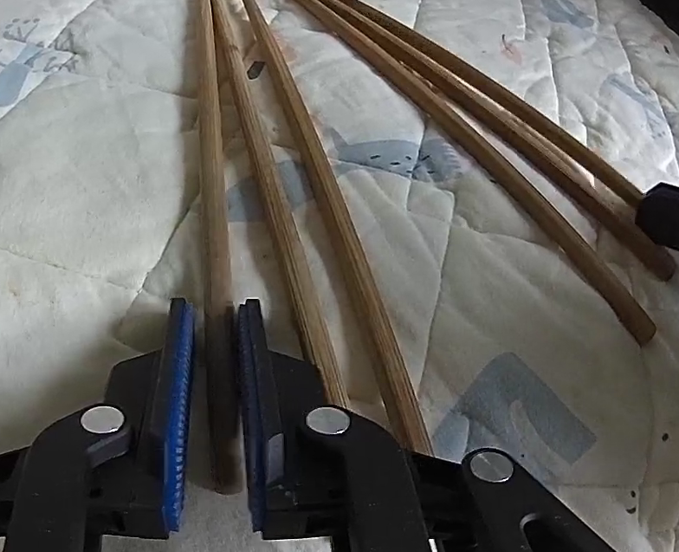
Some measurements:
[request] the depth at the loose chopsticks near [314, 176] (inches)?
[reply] It's 6.3 inches away.
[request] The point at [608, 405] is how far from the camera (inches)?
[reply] I'd estimate 5.4 inches.
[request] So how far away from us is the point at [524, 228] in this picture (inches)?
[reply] That's 6.8 inches.
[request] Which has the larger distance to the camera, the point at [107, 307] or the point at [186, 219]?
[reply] The more distant is the point at [186, 219].
